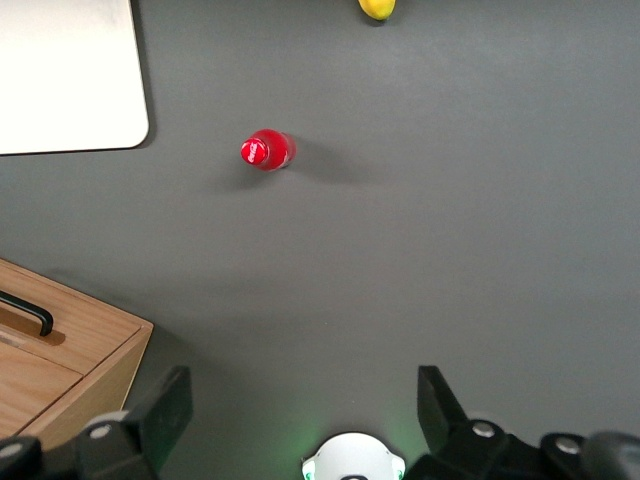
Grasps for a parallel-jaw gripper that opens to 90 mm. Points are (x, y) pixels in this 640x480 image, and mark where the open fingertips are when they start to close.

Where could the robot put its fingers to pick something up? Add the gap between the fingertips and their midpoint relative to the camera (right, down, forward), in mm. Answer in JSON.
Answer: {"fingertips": [[265, 126], [268, 177]], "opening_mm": 58, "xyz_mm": [-66, -101, 442]}

